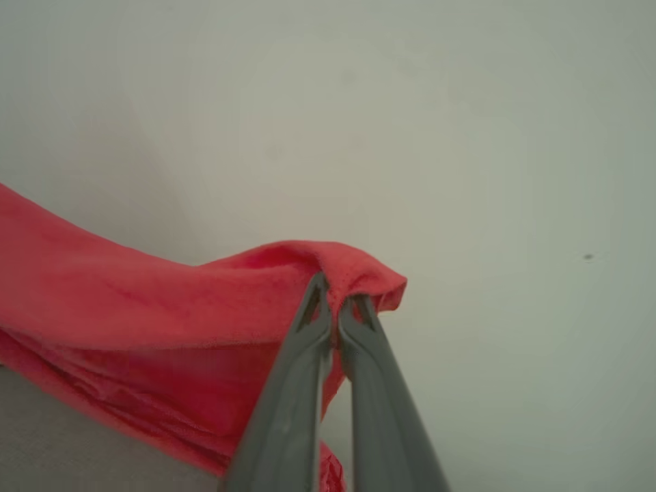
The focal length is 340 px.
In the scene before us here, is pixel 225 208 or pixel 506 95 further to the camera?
pixel 225 208

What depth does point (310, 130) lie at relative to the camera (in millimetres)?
303

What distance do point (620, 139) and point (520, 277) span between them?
0.137m

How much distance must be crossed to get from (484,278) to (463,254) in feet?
0.107

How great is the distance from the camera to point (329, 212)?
322 millimetres

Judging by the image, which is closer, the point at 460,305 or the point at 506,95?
the point at 506,95

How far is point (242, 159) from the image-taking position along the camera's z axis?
0.323 metres

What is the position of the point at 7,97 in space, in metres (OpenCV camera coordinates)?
(-0.326, -0.151, 0.352)

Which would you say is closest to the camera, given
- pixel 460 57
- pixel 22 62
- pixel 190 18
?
pixel 460 57

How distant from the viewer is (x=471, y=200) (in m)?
0.293

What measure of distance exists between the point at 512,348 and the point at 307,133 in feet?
0.969

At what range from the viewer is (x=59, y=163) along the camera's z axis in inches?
14.32

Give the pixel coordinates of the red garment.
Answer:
(115, 301)

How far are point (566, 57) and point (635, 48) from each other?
1.95 inches

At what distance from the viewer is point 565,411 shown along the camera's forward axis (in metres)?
0.337

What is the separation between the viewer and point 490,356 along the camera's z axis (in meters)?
0.334

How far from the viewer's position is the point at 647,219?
0.267m

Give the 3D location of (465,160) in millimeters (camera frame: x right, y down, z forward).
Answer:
(118, -73, 284)
